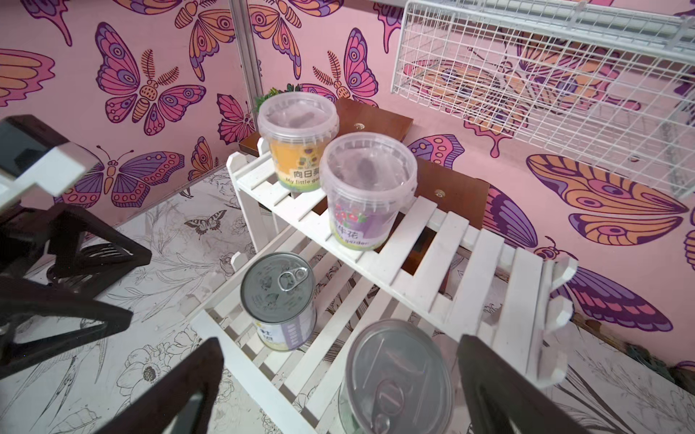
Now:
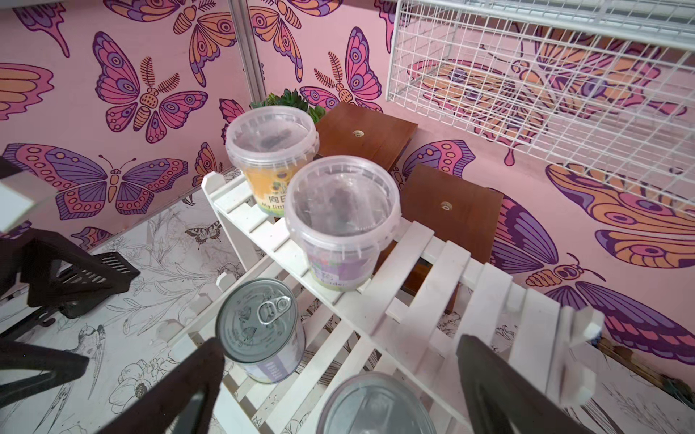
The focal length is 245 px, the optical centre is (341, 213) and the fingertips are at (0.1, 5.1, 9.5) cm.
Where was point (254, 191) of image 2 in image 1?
[279, 167]
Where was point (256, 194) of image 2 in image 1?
[281, 170]
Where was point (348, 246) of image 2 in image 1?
[379, 199]
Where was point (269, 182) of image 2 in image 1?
[297, 157]
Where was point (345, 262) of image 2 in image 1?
[375, 214]
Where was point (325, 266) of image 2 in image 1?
[353, 223]
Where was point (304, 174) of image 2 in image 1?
[333, 147]
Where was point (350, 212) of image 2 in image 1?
[376, 176]
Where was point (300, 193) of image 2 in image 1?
[330, 162]
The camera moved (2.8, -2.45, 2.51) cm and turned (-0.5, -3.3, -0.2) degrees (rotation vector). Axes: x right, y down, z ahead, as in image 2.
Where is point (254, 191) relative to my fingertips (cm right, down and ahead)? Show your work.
Same point in image 1: (279, 167)
Lens distortion: small
Corrected for the turn = (279, 167) rotated by (0.5, 3.3, 0.2) degrees = (294, 165)
Parallax in x = 294 - 254 = 40 px
Pixels from centre = 294 - 341 = -47 px
Depth = (focal length × move right - pixels from centre × move ahead) / parallax = (245 × 2.8 - (-47) × 2.51) / 40 = (686 - (-117.97)) / 40 = 803.97 / 40 = 20.1 cm
Right of the camera = (x - centre x) × depth / focal length = (254 - 341) × 20.1 / 245 = -7.1 cm
Down from the camera = (y - centre y) × depth / focal length = (191 - 213) × 20.1 / 245 = -1.8 cm
From the fingertips = (right, down, depth) - fingertips = (-7.1, -1.8, 20.1) - (0.1, 5.1, 9.5) = (-7.2, -6.9, 10.6) cm
Between the fingers? no
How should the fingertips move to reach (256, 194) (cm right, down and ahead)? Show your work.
Same point in image 1: (281, 170)
Lens distortion: small
Corrected for the turn = (281, 170) rotated by (0.5, 3.3, 0.2) degrees = (296, 168)
Parallax in x = 296 - 256 = 40 px
Pixels from centre = 296 - 341 = -45 px
Depth = (focal length × move right - pixels from centre × move ahead) / parallax = (245 × 2.8 - (-45) × 2.51) / 40 = (686 - (-112.95)) / 40 = 798.95 / 40 = 20.0 cm
Right of the camera ≈ -6.9 cm
Down from the camera ≈ -1.4 cm
From the fingertips = (right, down, depth) - fingertips = (-6.9, -1.4, 20.0) - (0.1, 5.1, 9.5) = (-7.0, -6.5, 10.5) cm
Between the fingers? no
